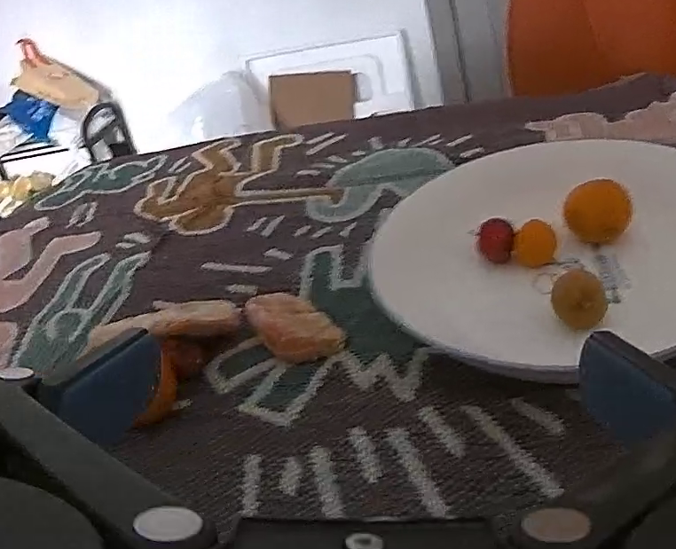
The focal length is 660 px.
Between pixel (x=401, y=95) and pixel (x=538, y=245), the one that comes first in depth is pixel (x=538, y=245).
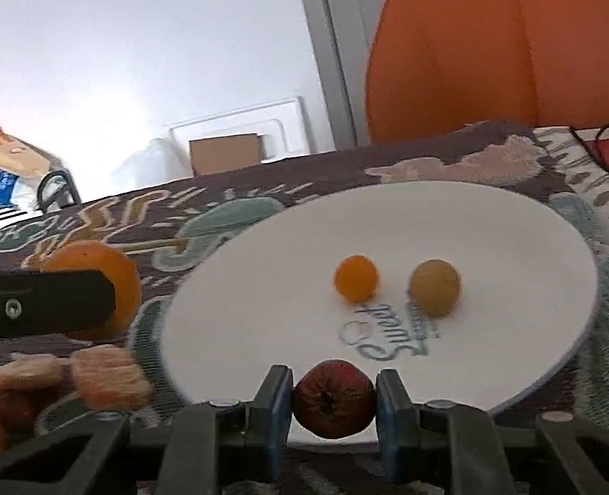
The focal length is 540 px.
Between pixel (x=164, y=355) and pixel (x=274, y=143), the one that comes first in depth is pixel (x=164, y=355).
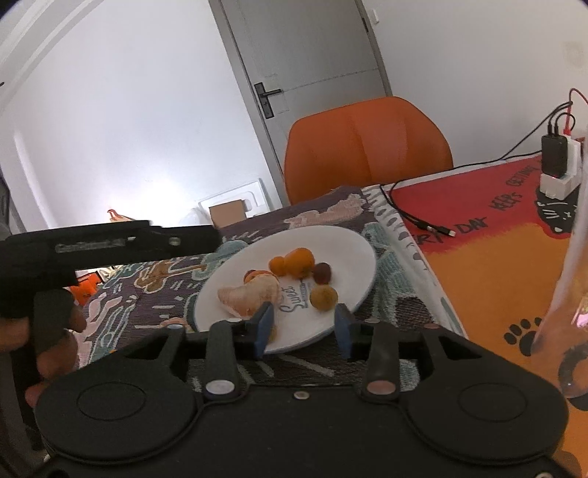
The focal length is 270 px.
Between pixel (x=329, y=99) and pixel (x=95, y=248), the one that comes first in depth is pixel (x=95, y=248).
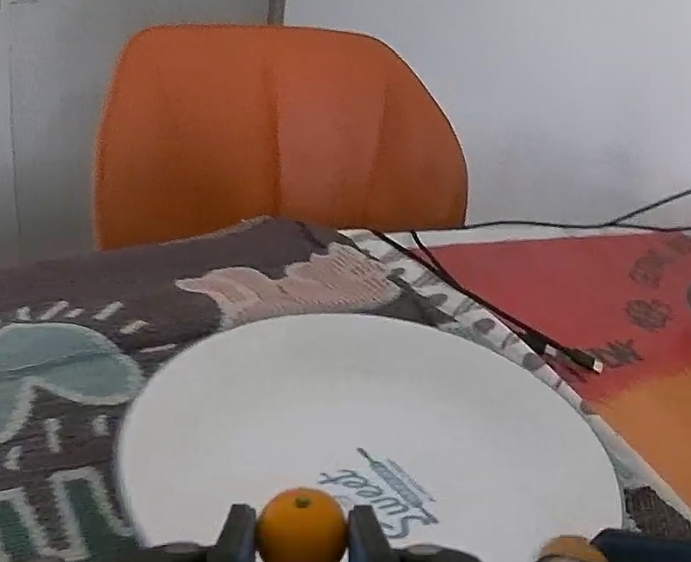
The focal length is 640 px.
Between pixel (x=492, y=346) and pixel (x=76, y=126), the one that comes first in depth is pixel (x=492, y=346).
